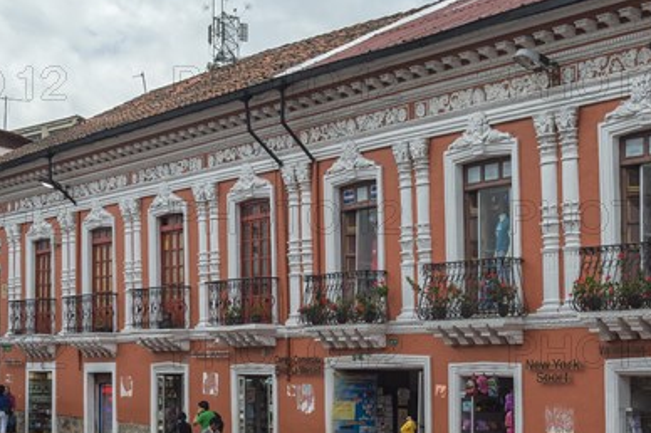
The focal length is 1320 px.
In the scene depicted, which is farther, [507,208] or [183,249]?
[183,249]

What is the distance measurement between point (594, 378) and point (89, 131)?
17.2m

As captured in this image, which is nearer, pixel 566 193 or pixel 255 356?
pixel 566 193

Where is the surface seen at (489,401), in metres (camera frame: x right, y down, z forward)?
(2.69, 3.04, 21.52)

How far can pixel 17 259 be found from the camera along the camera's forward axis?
34.8 meters

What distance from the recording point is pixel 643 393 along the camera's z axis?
62.3 ft

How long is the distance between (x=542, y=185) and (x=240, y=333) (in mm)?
8110

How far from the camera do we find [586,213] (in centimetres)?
1935

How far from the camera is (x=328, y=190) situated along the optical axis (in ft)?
79.9

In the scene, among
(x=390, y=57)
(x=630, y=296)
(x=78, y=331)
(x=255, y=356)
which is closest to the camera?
(x=630, y=296)

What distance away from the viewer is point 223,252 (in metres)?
27.1

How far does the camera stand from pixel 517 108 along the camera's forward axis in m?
20.5

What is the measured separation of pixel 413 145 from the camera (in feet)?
73.3

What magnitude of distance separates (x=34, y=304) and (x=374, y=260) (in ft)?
43.3

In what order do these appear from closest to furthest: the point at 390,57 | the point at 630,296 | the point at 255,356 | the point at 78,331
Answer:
the point at 630,296 < the point at 390,57 < the point at 255,356 < the point at 78,331

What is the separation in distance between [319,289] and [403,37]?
4.94 meters

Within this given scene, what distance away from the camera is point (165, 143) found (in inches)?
1116

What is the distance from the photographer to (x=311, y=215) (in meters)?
24.6

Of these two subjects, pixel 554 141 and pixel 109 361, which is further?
pixel 109 361

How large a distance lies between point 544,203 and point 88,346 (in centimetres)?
1472

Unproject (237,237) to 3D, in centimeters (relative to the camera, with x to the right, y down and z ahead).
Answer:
(-179, 43, 2678)

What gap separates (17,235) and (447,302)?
1709 centimetres

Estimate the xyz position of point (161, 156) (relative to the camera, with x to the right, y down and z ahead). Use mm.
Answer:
(-3551, -1291, 28705)
